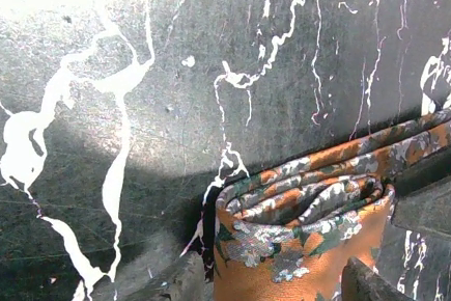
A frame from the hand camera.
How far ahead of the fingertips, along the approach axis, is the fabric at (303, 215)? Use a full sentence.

The axial distance from the jaws to the fabric at (303, 215) is 25 millimeters.

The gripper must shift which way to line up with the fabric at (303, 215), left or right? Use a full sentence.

Relative to the end effector, the fabric at (303, 215) falls on the right.

